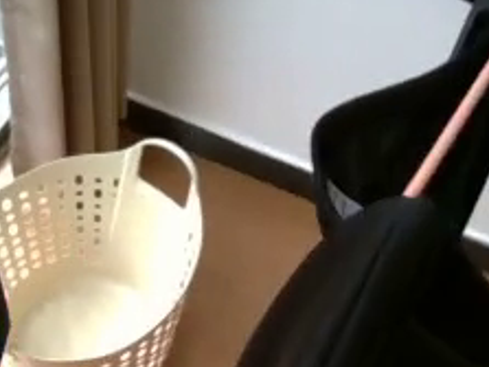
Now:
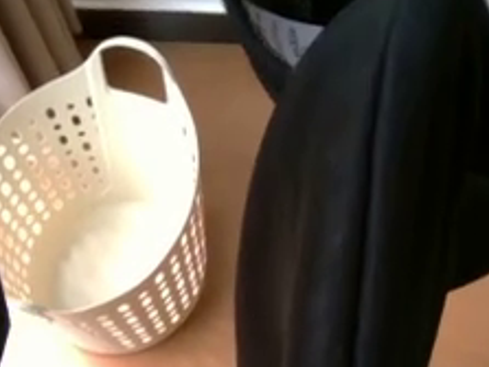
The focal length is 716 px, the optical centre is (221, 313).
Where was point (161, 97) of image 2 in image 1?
[180, 202]
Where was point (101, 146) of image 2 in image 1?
[111, 223]
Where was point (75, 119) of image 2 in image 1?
[97, 192]
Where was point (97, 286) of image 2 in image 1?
[61, 345]
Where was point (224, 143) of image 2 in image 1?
[216, 261]
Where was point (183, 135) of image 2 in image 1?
[187, 240]
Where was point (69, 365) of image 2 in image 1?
out of view
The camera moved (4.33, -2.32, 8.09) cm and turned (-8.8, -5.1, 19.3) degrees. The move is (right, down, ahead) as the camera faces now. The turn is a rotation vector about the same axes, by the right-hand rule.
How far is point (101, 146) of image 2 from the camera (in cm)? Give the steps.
Same point in image 1: (111, 223)
Lens distortion: small
With the camera's turn undone = (111, 223) rotated by (8.8, 5.1, -19.3) degrees = (130, 144)
Parallax in x = 130 - 101 = 29 px
Pixels from centre = 130 - 221 = -91 px
Depth = (focal length * move right - pixels from centre * move ahead) / parallax = (716 * 4.33 - (-91) * 8.09) / 29 = (3100.28 - (-736.19)) / 29 = 3836.47 / 29 = 132.3 cm
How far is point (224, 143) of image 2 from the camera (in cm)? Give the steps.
Same point in image 1: (216, 261)
Lens distortion: small
With the camera's turn undone = (216, 261) rotated by (8.8, 5.1, -19.3) degrees = (243, 144)
Parallax in x = 243 - 224 = 19 px
Pixels from centre = 243 - 221 = 22 px
Depth = (focal length * move right - pixels from centre * move ahead) / parallax = (716 * 4.33 - 22 * 8.09) / 19 = (3100.28 - 177.98) / 19 = 2922.3 / 19 = 153.8 cm
